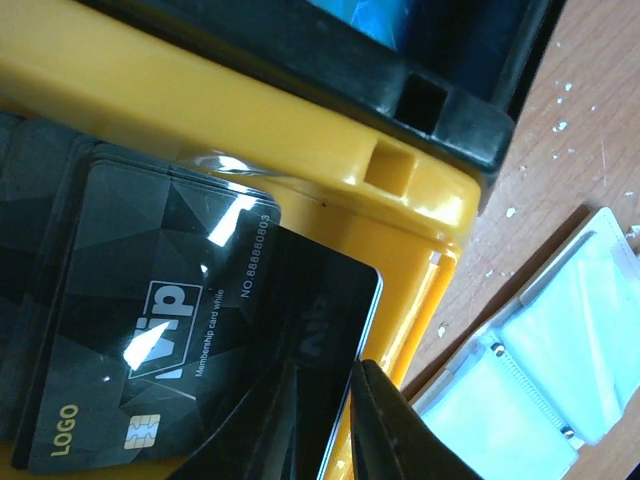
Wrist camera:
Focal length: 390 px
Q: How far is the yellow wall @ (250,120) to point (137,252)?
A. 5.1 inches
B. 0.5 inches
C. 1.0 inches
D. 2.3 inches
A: D
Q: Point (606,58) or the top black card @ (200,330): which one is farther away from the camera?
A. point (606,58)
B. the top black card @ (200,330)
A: A
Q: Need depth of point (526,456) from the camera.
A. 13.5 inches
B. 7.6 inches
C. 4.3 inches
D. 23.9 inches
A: B
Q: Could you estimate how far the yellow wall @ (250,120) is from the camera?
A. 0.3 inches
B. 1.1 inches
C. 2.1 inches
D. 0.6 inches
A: C
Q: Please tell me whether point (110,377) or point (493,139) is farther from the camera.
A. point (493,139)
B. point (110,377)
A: B
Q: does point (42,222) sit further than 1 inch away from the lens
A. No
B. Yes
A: B
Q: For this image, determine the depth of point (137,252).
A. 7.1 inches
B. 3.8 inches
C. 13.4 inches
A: B
